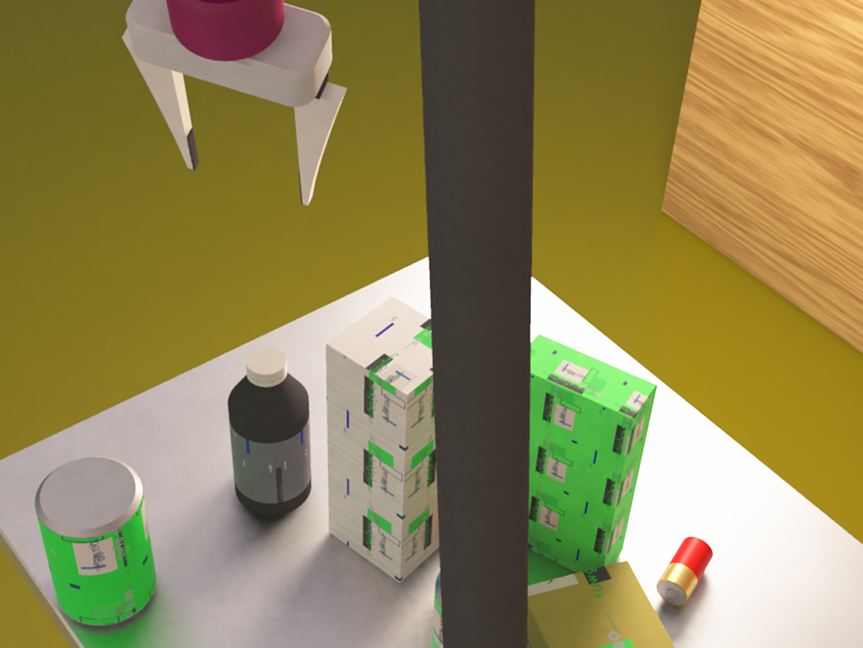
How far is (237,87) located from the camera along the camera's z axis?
71.5 centimetres

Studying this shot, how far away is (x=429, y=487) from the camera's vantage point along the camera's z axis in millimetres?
1016

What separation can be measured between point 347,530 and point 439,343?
532 mm

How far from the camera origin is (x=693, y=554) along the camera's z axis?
41.57 inches

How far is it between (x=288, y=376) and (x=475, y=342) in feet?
1.668

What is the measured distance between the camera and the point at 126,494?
969 mm

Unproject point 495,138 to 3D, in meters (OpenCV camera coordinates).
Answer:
(0.023, -0.067, 0.501)

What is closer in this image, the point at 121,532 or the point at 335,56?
the point at 121,532

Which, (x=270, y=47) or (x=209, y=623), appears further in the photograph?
(x=209, y=623)

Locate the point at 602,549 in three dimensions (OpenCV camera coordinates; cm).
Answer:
(12.8, 16.9, 103.7)

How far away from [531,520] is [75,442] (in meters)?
0.385

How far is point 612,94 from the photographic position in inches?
115.84

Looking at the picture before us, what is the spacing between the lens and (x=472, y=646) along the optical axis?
0.651 metres

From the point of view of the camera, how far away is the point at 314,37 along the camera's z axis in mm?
702

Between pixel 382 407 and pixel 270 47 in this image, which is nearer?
pixel 270 47

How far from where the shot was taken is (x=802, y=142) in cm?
229.0

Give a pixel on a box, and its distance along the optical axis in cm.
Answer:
(583, 453), 98.6 cm

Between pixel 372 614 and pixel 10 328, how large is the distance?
58.39 inches
